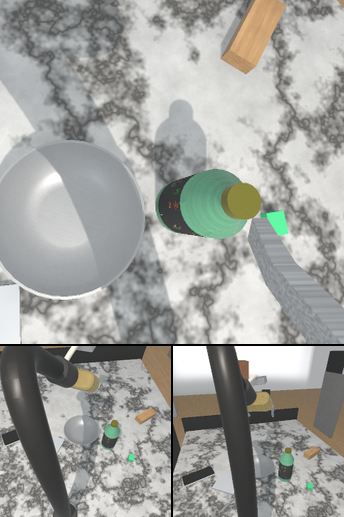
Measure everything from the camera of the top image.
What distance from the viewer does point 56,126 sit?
0.434m

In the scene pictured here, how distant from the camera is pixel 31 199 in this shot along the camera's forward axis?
410 millimetres

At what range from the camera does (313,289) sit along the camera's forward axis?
105mm

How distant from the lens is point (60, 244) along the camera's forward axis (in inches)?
16.37

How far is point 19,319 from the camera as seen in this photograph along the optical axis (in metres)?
0.391

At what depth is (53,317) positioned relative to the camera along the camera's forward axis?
1.341 ft

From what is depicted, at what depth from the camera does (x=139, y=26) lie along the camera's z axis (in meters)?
0.482

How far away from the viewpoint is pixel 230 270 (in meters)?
0.476

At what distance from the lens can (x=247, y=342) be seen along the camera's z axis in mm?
471
